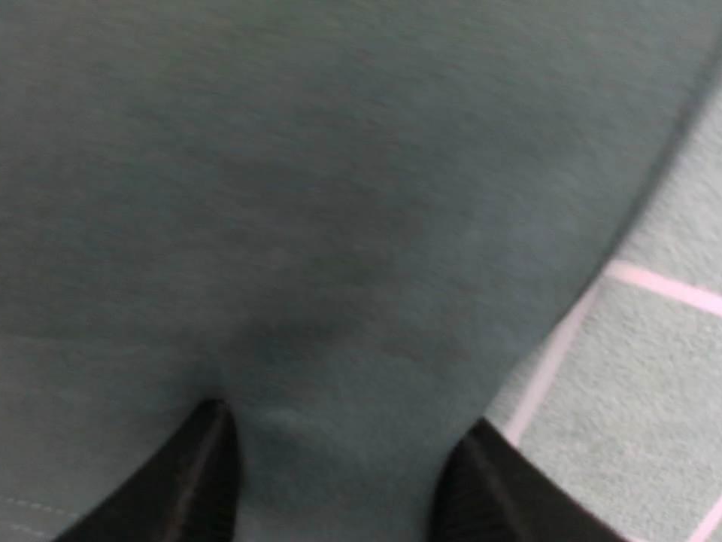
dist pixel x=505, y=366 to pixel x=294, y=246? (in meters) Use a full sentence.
A string stretched from pixel x=505, y=366 to pixel x=294, y=246 would measure 0.039 m.
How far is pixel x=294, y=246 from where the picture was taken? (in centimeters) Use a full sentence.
In camera coordinates, pixel x=294, y=246 has a depth of 9.9 cm.
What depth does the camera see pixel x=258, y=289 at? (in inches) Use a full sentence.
The camera sees pixel x=258, y=289 at a depth of 4.0 in.
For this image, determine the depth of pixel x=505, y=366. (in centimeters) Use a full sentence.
The distance between the lens and pixel x=505, y=366 is 11.0 cm.
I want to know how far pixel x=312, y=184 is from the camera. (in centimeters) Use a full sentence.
From the lens, pixel x=312, y=184 is about 9.6 cm away.
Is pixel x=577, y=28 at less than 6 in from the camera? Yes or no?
Yes.
